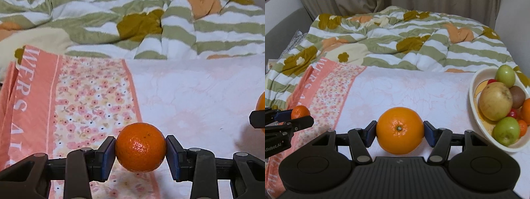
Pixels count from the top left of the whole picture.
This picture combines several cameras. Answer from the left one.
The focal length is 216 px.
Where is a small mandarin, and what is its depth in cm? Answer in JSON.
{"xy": [140, 147], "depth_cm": 13.2}
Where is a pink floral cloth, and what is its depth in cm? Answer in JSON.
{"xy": [90, 99], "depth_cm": 27.6}
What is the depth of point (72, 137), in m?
0.239
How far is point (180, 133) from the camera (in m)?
0.255
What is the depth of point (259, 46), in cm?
64.6
